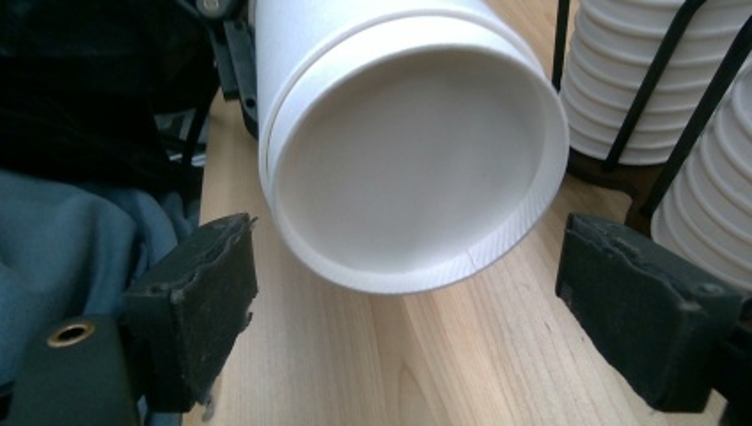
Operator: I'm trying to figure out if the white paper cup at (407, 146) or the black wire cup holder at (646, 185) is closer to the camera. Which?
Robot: white paper cup
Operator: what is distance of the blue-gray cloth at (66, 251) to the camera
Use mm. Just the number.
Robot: 225
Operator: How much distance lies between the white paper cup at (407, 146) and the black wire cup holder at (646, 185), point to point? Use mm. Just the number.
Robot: 210
